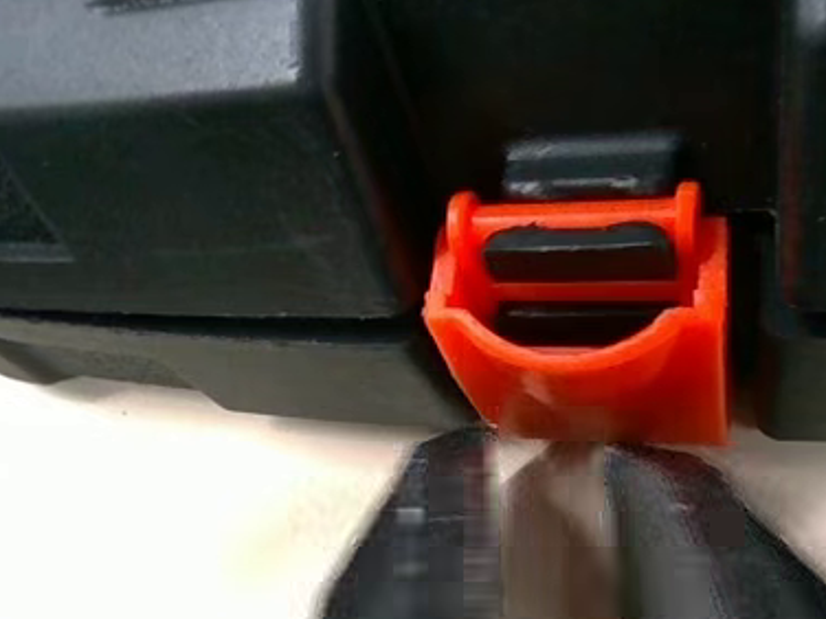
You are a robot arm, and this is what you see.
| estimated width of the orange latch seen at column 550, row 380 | 0.027 metres |
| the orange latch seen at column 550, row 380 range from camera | 0.083 metres |
